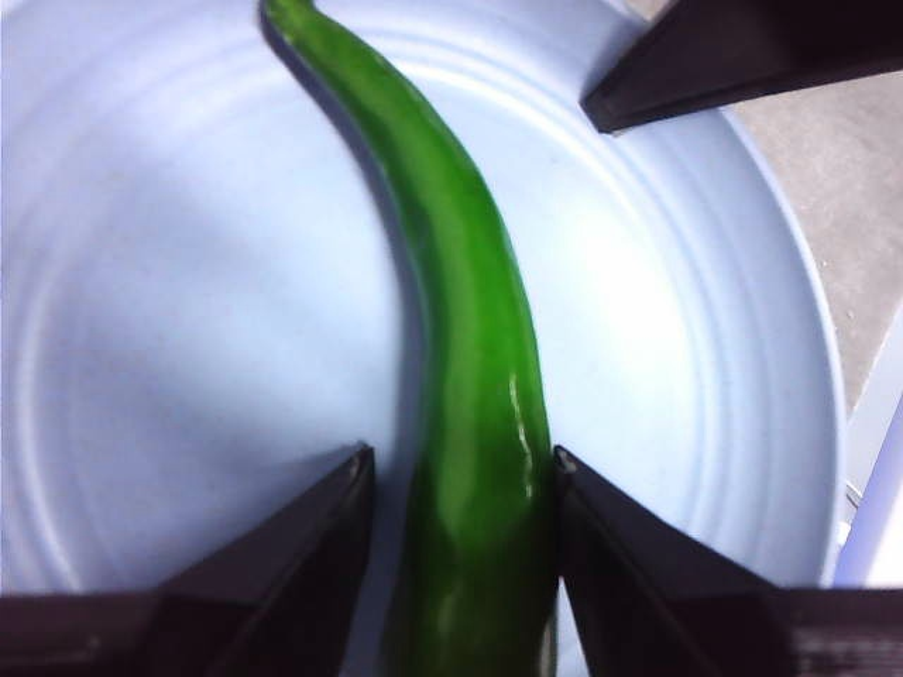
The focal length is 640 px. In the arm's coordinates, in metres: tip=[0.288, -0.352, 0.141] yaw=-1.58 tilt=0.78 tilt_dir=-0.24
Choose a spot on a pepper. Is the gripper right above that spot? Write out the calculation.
Pepper: at (473, 354)
Spot straight below the gripper: (461, 468)
Error right in the picture ≈ 0.000 m
Error up in the picture ≈ 0.020 m
Picture right, in the arm's axes = (cos(yaw), sin(yaw)) = (cos(-1.58), sin(-1.58)) = (-0.009, -1.000)
Picture up, in the arm's axes = (-sin(yaw), cos(yaw)) = (1.000, -0.009)
Move = error right · picture right + error up · picture up = 0.000 · (-0.009, -1.000) + 0.020 · (1.000, -0.009) = (0.020, 0.000) m
Goal = tip + move = (0.288, -0.352) + (0.020, 0.000) = (0.308, -0.352) m
Length of the move = √(0.020² + 0.000²) = 0.02000 m
Lined up (within 0.02 m)? 0.02000 ≥ 0.02, so no
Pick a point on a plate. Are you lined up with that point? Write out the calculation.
Plate: at (171, 282)
Spot straight below the gripper: (461, 468)
Error right in the picture ≈ -0.061 m
Error up in the picture ≈ 0.036 m
Picture right, in the arm's axes = (cos(yaw), sin(yaw)) = (cos(-1.58), sin(-1.58)) = (-0.009, -1.000)
Picture up, in the arm's axes = (-sin(yaw), cos(yaw)) = (1.000, -0.009)
Move = error right · picture right + error up · picture up = -0.061 · (-0.009, -1.000) + 0.036 · (1.000, -0.009) = (0.037, 0.061) m
Goal = tip + move = (0.288, -0.352) + (0.037, 0.061) = (0.325, -0.291) m
Length of the move = √(0.037² + 0.061²) = 0.071 m
Lined up (within 0.02 m)? 0.071 ≥ 0.02, so no
